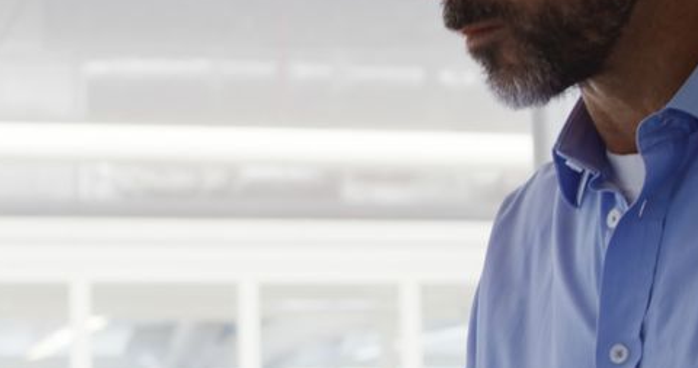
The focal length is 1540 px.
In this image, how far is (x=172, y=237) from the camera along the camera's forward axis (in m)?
5.94

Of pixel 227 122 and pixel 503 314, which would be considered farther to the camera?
pixel 227 122

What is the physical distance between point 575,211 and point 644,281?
0.54 ft

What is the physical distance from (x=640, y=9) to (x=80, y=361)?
5086mm

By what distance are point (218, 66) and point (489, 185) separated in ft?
4.65

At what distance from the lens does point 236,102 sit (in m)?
5.51

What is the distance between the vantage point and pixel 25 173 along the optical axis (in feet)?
18.2

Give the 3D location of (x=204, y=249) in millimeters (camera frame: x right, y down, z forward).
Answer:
(-567, 256, 6014)

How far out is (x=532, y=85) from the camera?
0.95 meters

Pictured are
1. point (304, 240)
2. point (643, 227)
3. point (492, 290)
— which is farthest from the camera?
point (304, 240)

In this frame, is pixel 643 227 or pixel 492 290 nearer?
pixel 643 227

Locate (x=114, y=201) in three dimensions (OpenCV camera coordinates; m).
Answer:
(-0.90, 0.07, 5.89)

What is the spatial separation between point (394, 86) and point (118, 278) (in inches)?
52.3

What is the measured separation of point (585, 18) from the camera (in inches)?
37.3

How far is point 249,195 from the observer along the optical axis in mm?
6015

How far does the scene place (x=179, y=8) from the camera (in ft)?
16.0

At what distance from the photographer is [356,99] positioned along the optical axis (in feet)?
18.3

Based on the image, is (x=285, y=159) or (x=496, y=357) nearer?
(x=496, y=357)

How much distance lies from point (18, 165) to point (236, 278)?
109 cm

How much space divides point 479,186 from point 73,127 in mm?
1731

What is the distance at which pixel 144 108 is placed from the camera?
5.46m

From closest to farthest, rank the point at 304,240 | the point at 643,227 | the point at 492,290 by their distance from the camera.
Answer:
the point at 643,227 → the point at 492,290 → the point at 304,240

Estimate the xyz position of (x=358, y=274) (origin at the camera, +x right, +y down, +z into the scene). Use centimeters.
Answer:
(4, 37, 628)
